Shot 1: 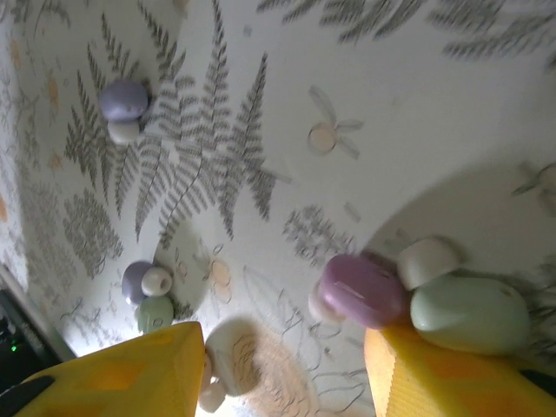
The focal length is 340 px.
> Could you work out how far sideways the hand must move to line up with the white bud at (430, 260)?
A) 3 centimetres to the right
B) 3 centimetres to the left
A)
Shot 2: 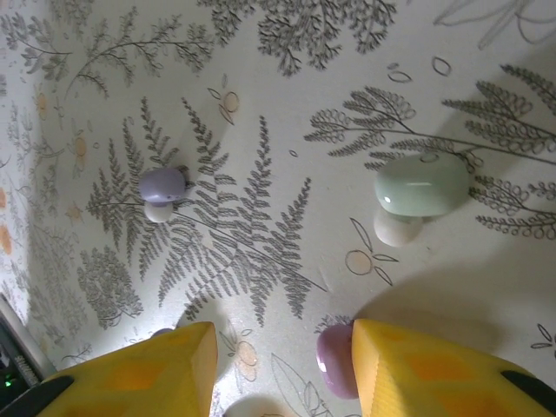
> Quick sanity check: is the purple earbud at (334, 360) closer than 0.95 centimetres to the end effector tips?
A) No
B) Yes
A)
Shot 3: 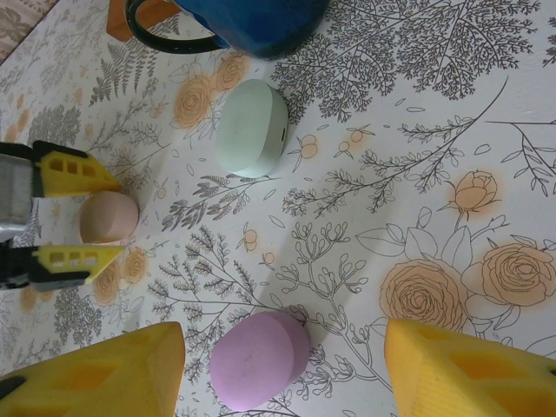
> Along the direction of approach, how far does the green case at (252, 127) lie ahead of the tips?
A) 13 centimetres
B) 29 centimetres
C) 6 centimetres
A)
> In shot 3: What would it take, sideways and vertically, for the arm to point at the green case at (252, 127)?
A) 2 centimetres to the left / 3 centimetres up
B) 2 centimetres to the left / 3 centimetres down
A)
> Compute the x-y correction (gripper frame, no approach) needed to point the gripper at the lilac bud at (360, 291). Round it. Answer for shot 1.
2 centimetres to the right / 2 centimetres up
